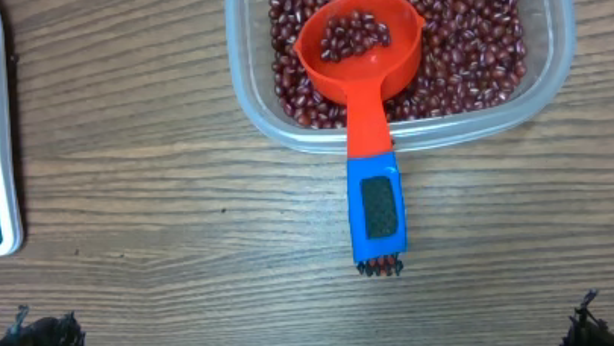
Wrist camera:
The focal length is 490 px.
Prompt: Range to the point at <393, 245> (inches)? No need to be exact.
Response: 8 inches.

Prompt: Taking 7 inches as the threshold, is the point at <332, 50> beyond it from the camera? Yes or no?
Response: Yes.

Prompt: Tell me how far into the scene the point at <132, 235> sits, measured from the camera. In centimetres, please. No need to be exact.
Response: 33 centimetres.

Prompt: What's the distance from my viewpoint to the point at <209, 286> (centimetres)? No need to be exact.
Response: 32 centimetres.

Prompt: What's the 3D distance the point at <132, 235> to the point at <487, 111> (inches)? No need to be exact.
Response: 9 inches.

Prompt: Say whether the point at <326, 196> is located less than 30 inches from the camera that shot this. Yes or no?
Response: Yes.

